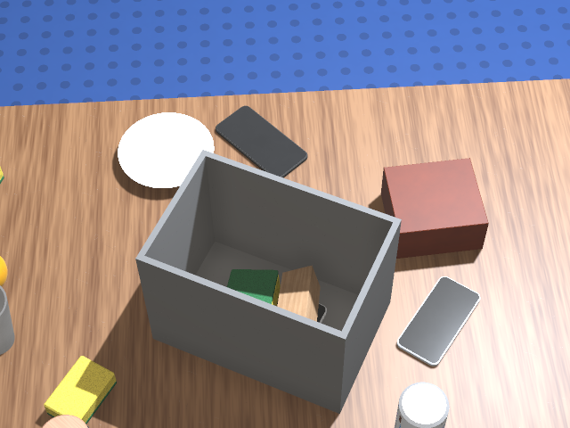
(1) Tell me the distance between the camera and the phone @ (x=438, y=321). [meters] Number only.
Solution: 1.7
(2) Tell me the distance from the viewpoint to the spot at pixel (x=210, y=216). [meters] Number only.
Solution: 1.7
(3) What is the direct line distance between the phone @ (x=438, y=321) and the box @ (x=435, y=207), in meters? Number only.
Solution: 0.2
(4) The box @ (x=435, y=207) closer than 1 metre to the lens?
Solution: No.
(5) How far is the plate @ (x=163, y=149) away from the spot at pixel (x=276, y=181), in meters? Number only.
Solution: 0.4
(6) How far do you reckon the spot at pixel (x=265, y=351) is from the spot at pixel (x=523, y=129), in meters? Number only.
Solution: 0.6
